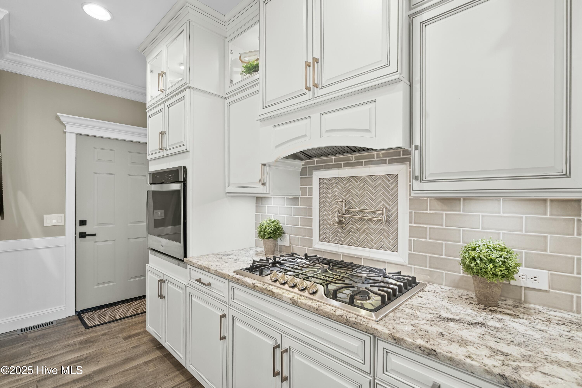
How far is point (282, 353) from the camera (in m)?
1.197
